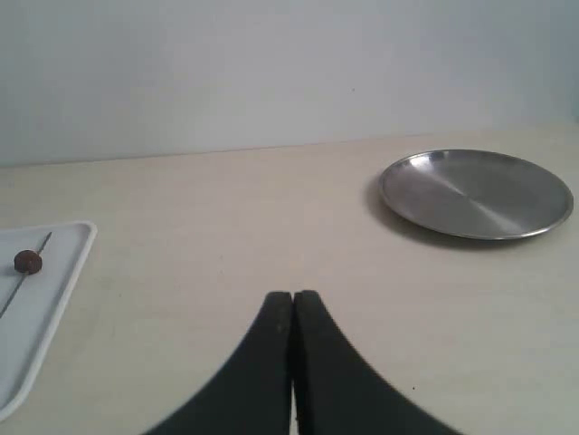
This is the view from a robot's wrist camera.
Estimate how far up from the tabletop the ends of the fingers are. 190 mm
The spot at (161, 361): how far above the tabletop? 0 mm
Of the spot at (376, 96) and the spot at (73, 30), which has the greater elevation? the spot at (73, 30)
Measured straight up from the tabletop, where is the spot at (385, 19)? 173 mm
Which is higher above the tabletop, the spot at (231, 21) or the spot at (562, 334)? the spot at (231, 21)
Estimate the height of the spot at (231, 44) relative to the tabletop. 152 mm
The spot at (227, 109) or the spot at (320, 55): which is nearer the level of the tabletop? the spot at (227, 109)
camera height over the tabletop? 281 mm
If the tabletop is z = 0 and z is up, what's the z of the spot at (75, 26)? 185 mm
